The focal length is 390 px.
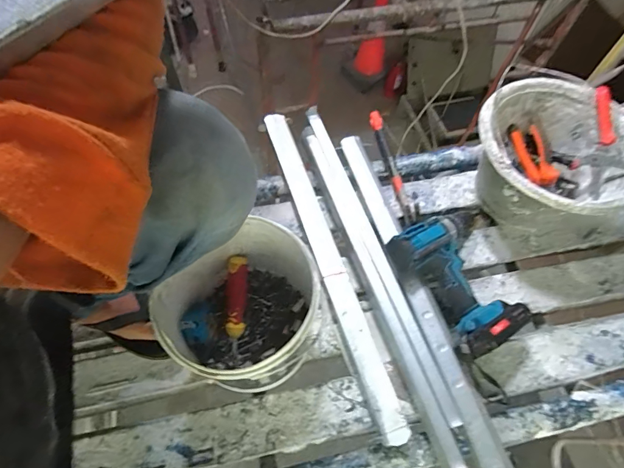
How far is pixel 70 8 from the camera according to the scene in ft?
0.593

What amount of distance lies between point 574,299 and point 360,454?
41.4 centimetres

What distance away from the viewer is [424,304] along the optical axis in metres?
0.593

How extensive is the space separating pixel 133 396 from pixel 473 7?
1.543 metres

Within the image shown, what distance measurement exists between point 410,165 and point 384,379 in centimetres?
39.8

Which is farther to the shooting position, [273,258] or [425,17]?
[425,17]

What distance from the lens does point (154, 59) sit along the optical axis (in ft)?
0.750

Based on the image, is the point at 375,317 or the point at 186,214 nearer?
the point at 186,214

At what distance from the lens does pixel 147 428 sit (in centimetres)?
52.0

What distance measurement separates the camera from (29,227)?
0.137m

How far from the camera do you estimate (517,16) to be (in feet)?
4.798

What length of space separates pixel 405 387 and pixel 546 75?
0.551 meters

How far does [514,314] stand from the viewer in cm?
54.0

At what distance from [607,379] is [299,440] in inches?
18.20

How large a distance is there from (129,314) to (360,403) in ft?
1.135

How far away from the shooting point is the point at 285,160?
2.350 feet

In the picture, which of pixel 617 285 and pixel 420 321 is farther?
pixel 617 285

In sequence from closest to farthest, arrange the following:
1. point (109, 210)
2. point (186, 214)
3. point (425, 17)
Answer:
point (109, 210), point (186, 214), point (425, 17)

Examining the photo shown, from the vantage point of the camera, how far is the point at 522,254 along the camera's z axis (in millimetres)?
672

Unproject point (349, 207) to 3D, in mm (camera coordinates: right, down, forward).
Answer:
(63, -45, 664)

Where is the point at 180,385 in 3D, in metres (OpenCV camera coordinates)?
(-0.187, 0.215, 0.554)

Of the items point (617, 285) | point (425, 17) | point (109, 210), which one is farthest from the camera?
point (425, 17)

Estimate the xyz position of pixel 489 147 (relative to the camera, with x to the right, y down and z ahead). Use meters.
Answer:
(0.264, -0.129, 0.581)
